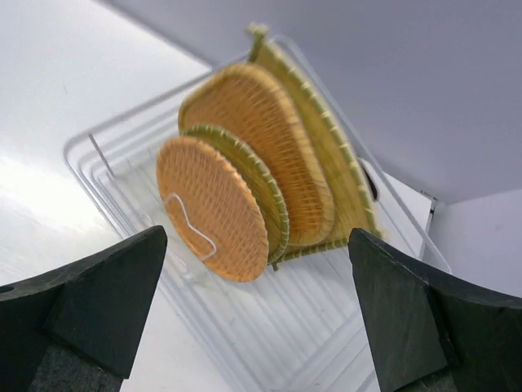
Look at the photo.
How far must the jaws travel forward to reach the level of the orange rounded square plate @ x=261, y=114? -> 171 mm
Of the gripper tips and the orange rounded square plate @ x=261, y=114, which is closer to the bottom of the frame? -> the gripper tips
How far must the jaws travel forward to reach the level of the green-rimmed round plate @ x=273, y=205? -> 113 mm
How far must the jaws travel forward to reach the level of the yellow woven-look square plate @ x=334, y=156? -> 125 mm
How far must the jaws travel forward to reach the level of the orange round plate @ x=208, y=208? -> 120 mm
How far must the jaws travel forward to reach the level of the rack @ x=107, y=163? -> 210 mm
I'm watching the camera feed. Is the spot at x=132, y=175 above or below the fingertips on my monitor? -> above
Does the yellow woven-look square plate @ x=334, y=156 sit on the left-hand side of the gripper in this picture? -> no
